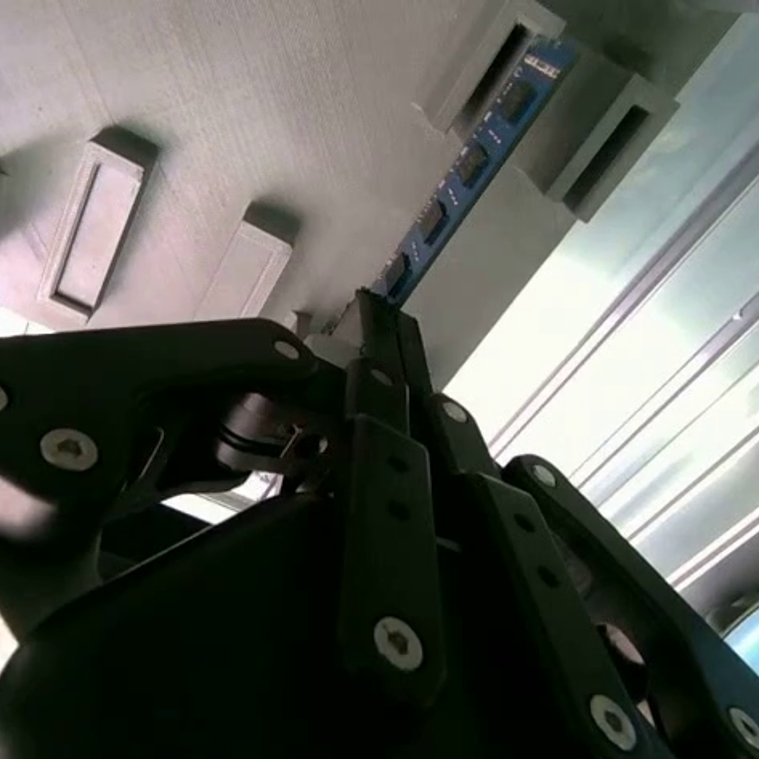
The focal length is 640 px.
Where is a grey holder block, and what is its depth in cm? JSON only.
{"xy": [117, 161], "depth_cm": 17.5}
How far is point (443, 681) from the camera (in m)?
0.065
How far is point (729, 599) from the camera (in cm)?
29.2
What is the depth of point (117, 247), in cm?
19.3
